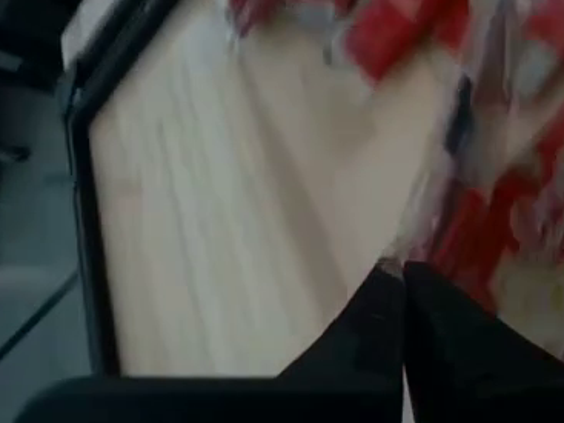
**Question:** Estimate the distance from the camera to the spot at <311, 193>. Use a full sentence.
**Answer:** As far as I can tell, the spot at <311, 193> is 33.5 centimeters from the camera.

**Question:** Depth estimate for the spot at <486, 280>, please. Use a full sentence.
**Answer:** The z-distance from the camera to the spot at <486, 280> is 22.8 centimeters.

**Question:** depth of the spot at <33, 353>
Use a full sentence.
**Answer:** Seen from the camera, the spot at <33, 353> lies at a depth of 285.7 centimeters.

**Question:** Which of these is closer to the viewer: the spot at <246, 159> or the spot at <541, 151>? Use a full sentence.
**Answer:** Of the two, the spot at <246, 159> and the spot at <541, 151>, the one nearest the camera is the spot at <541, 151>.

**Question:** What distance is there between the spot at <246, 159> and the spot at <541, 151>? Use a full sentence.
**Answer:** The 3D distance between the spot at <246, 159> and the spot at <541, 151> comes to 22.8 centimeters.

**Question:** Can you tell how far the spot at <252, 188> is from the camera? Use a full sentence.
**Answer:** Looking through the camera, the spot at <252, 188> is about 38.1 centimeters away.

**Question:** Give me the range from the camera to the spot at <16, 362>. Use a full sentence.
**Answer:** Along the camera's viewing axis, the spot at <16, 362> is 300.1 centimeters out.

